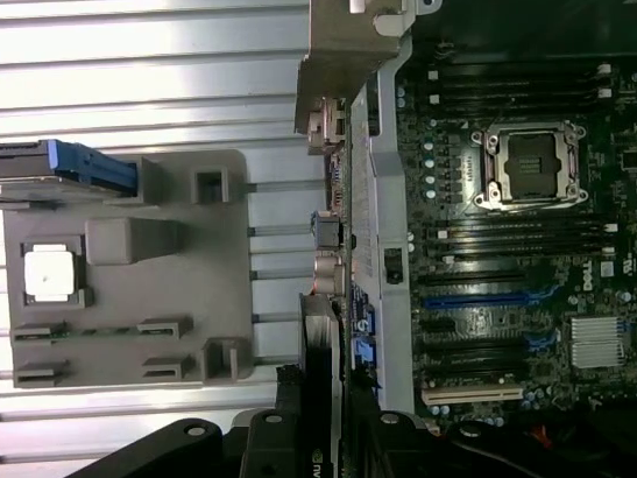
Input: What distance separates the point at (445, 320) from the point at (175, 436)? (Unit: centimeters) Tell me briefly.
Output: About 34.2 centimetres, straight-line.
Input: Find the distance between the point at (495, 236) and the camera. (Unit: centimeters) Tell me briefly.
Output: Close to 40.8 centimetres.
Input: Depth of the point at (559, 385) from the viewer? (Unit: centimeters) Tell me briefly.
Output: Somewhere near 41.6 centimetres.
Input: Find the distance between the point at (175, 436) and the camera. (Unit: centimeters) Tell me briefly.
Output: Somewhere near 9.9 centimetres.
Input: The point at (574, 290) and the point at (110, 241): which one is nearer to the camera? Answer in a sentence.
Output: The point at (110, 241) is closer to the camera.
